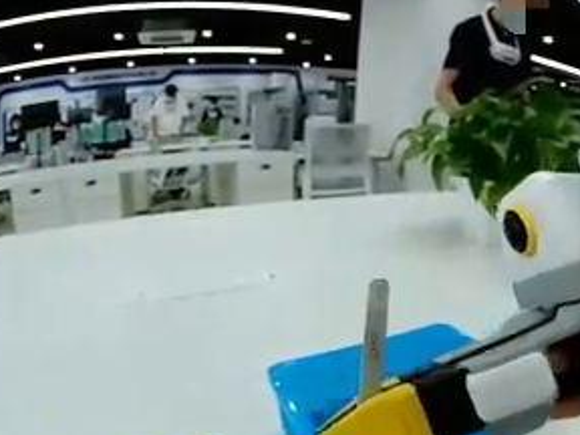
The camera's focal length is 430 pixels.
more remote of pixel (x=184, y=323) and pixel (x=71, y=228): Pixel (x=71, y=228).
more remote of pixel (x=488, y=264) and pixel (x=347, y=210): Pixel (x=347, y=210).
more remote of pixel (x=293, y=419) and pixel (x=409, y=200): Pixel (x=409, y=200).
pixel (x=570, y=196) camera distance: 16 cm.
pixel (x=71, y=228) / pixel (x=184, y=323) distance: 68 cm.
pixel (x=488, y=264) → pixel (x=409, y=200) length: 61 cm.
